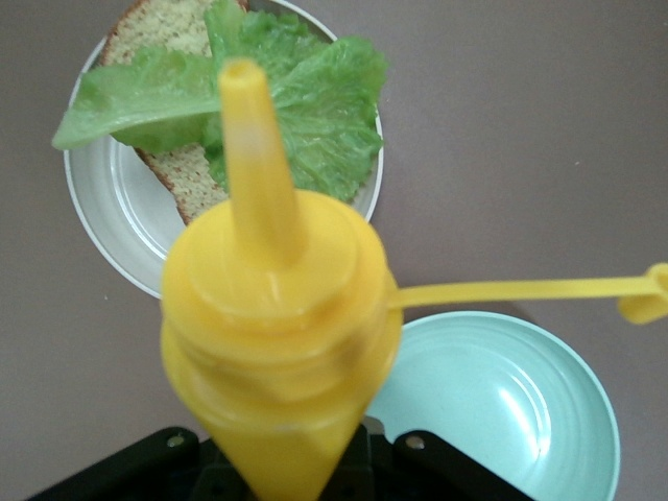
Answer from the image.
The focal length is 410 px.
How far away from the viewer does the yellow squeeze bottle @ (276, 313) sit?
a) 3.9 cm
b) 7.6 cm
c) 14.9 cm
b)
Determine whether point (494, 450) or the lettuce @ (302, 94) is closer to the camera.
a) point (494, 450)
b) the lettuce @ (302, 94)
b)
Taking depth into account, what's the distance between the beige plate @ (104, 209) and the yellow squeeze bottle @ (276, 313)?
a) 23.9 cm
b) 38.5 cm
a)
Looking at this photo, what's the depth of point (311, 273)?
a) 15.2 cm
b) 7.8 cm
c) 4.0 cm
b)
